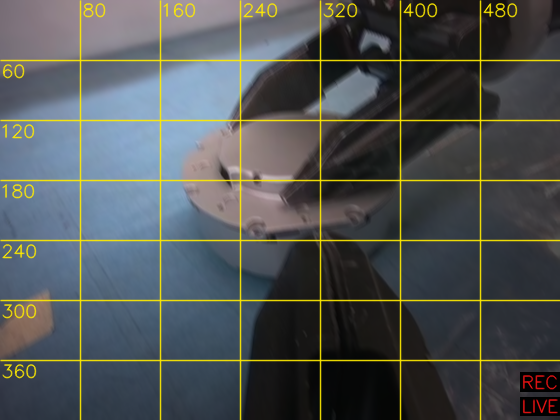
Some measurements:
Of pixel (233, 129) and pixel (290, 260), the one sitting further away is pixel (233, 129).
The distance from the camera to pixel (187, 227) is 17.9 centimetres.
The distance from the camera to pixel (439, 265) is 15.2 centimetres.
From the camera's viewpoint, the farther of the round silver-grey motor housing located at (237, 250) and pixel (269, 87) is pixel (269, 87).
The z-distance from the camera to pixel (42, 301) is 14.8 centimetres.
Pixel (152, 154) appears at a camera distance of 24.7 centimetres.
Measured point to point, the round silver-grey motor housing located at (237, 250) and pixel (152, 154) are 15.3 centimetres apart.
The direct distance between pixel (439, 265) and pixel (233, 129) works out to 11.1 centimetres.
